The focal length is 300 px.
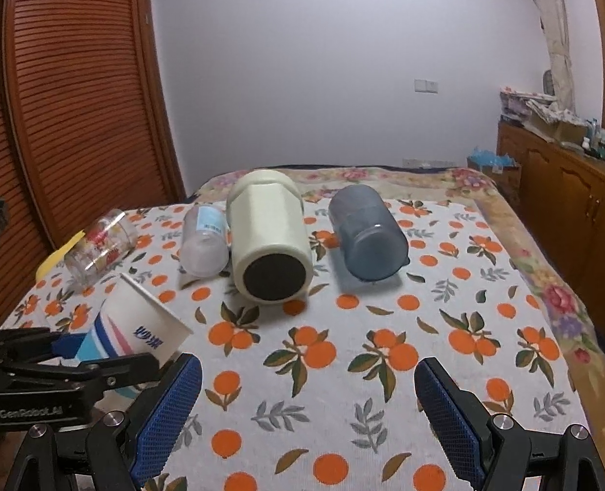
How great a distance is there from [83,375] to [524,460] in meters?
0.18

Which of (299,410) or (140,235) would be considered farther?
(140,235)

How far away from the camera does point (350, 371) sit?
0.662 ft

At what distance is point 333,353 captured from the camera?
8.55 inches

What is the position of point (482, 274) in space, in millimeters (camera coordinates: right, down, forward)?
(193, 27, 279)

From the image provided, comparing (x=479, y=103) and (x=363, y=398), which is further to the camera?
(x=479, y=103)

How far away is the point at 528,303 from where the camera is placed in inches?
9.10

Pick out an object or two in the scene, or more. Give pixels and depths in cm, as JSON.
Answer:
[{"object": "orange-print cloth", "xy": [364, 367], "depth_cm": 20.3}]

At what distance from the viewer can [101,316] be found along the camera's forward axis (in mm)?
159

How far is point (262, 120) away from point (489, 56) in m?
1.78

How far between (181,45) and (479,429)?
2.56 m

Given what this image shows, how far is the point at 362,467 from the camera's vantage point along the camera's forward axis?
13.8cm

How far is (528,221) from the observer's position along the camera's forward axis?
146.3 centimetres

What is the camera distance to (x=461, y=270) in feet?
0.94

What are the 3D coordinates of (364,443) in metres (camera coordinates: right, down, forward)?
(0.038, 0.121, 0.152)

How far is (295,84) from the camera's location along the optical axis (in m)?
1.92

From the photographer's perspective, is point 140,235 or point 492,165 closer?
point 140,235

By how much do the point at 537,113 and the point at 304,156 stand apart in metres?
1.66
